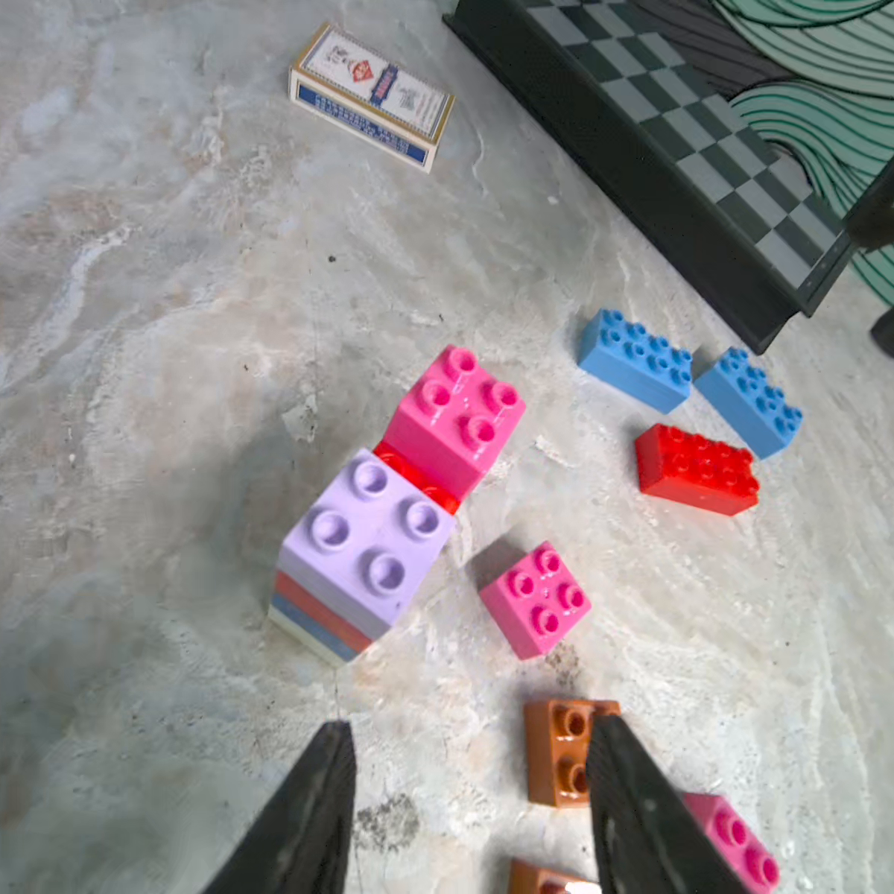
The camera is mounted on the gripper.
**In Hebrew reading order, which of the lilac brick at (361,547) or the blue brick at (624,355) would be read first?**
the blue brick

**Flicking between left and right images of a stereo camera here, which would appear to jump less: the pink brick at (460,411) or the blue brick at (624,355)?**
the blue brick

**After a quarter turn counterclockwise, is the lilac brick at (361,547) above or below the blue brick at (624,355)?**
below

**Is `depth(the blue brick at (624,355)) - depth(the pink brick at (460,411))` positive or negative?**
positive

